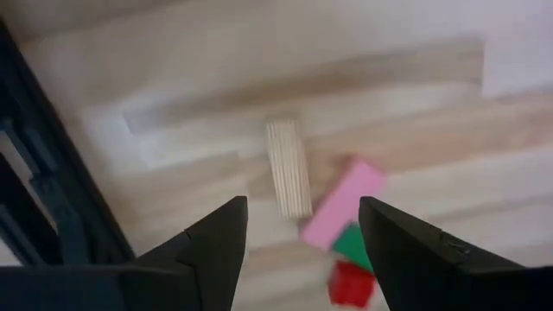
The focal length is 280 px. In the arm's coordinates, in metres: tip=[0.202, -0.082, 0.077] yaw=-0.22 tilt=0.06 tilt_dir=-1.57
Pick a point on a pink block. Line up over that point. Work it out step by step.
Pink block: pixel (343, 203)
Spot straight below the gripper: (292, 133)
Gap right in the image ~ 0.038 m
Gap up in the image ~ -0.053 m
Image right, in the arm's axes = (cos(yaw), sin(yaw)) = (cos(-0.22), sin(-0.22)) = (0.976, -0.218)
Image up, in the arm's axes = (-sin(yaw), cos(yaw)) = (0.218, 0.976)
Move = gap right * image right + gap up * image up = 0.038 * (0.976, -0.218) + (-0.053) * (0.218, 0.976) = (0.026, -0.060) m
Goal = tip + move = (0.202, -0.082) + (0.026, -0.060) = (0.228, -0.142) m
Distance to move = sqrt(0.026**2 + (-0.060)**2) = 0.065 m
Lined up before the move (within 0.02 m)? 0.065 >= 0.02, so no
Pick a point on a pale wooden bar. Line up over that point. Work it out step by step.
Pale wooden bar: pixel (288, 168)
Spot straight below the gripper: (292, 133)
Gap right in the image ~ -0.002 m
Gap up in the image ~ -0.026 m
Image right, in the arm's axes = (cos(yaw), sin(yaw)) = (cos(-0.22), sin(-0.22)) = (0.976, -0.218)
Image up, in the arm's axes = (-sin(yaw), cos(yaw)) = (0.218, 0.976)
Move = gap right * image right + gap up * image up = -0.002 * (0.976, -0.218) + (-0.026) * (0.218, 0.976) = (-0.008, -0.025) m
Goal = tip + move = (0.202, -0.082) + (-0.008, -0.025) = (0.194, -0.107) m
Distance to move = sqrt((-0.008)**2 + (-0.025)**2) = 0.026 m
Lined up before the move (within 0.02 m)? 0.026 >= 0.02, so no
